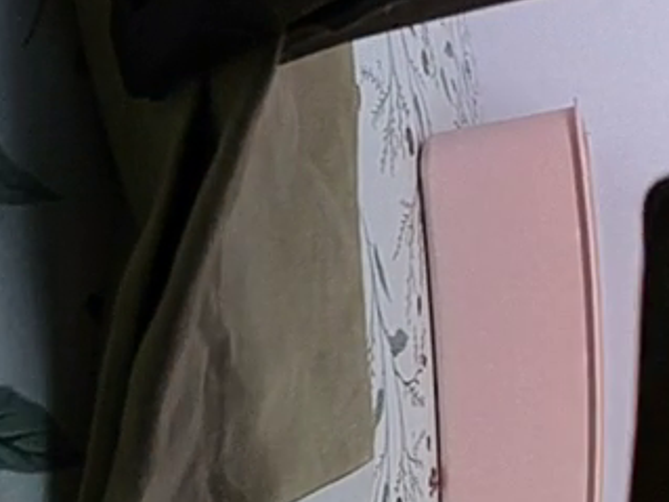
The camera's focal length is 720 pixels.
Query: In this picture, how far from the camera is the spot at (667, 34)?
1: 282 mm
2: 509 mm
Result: 2
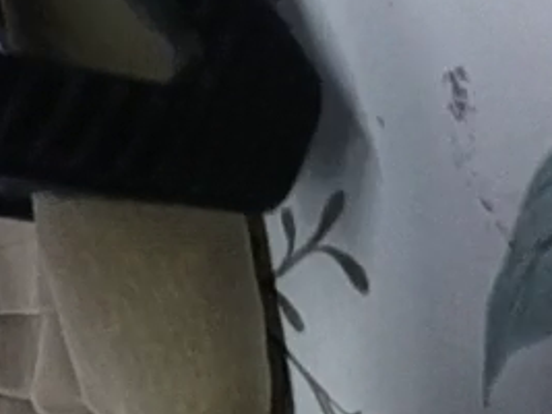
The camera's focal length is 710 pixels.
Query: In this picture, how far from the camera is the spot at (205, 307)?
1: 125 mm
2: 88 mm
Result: 2
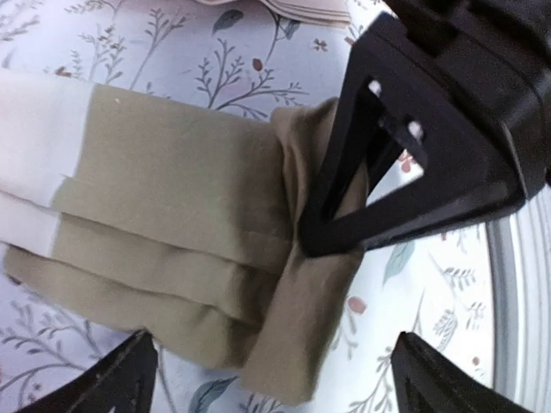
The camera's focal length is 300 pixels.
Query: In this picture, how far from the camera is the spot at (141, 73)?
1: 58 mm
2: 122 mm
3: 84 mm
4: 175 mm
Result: 2
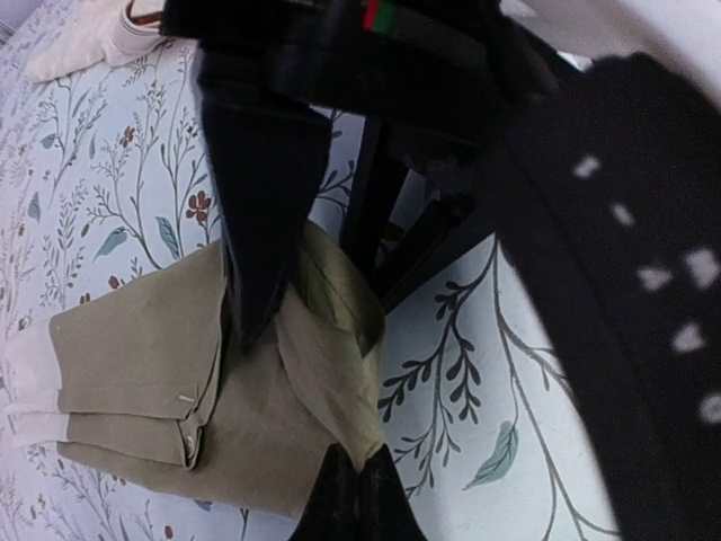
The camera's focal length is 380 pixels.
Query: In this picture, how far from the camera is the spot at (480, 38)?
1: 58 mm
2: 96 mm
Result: 1
